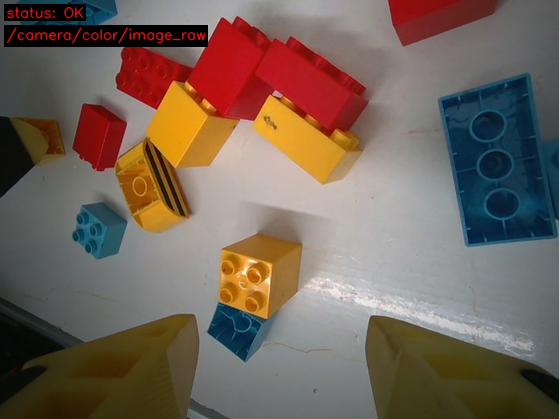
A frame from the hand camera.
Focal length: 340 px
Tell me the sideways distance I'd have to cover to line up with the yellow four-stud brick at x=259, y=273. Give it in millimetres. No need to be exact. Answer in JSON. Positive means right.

{"right_mm": -11}

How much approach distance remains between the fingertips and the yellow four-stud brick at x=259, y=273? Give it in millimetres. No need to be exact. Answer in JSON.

{"estimate_mm": 70}

